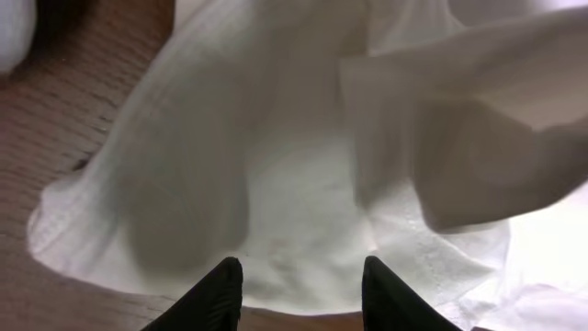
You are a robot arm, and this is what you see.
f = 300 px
Q: Tell me the depth offset from the spot at pixel (57, 15) to the spot at pixel (89, 299).
A: 3.4 centimetres B: 5.3 centimetres C: 8.2 centimetres D: 2.2 centimetres
A: A
Q: closest to cam between the spot at pixel (78, 59) and the spot at pixel (301, 275)?
A: the spot at pixel (78, 59) B: the spot at pixel (301, 275)
A: A
Q: What's the depth of the spot at pixel (389, 71) in this frame?
A: 6.0 centimetres B: 18.7 centimetres C: 10.6 centimetres
A: C
